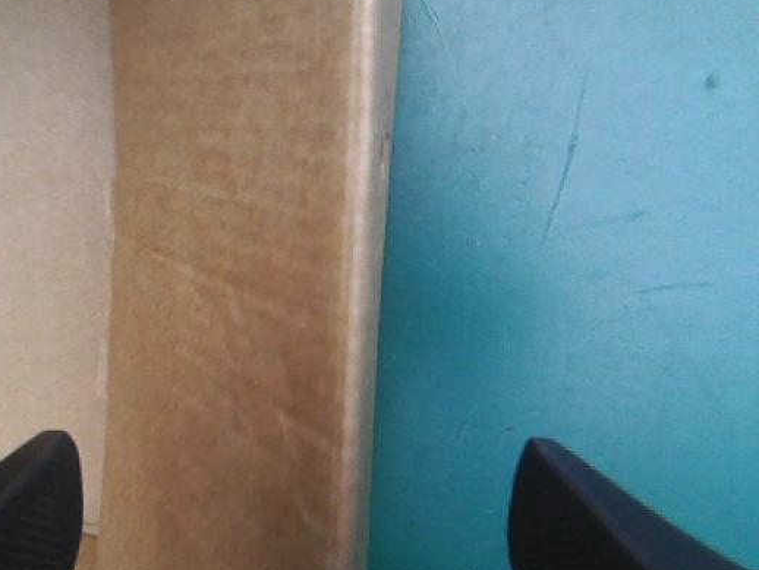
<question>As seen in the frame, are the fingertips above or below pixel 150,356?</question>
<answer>below</answer>
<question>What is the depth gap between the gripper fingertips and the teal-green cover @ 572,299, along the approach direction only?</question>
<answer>approximately 8.7 cm</answer>
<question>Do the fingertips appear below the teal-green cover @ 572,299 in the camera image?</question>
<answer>yes</answer>
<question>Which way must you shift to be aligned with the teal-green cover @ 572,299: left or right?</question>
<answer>right</answer>
